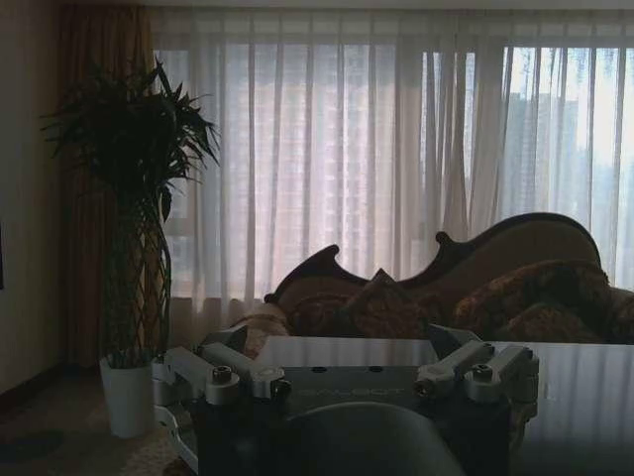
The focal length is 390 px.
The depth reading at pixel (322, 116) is 2.51 m.
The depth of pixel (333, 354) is 0.65 m.
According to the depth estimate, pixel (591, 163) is 2.50 m from the camera.
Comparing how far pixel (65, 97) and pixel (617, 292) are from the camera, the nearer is pixel (617, 292).
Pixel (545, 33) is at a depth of 2.48 m.
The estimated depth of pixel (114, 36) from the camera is 2.35 m.
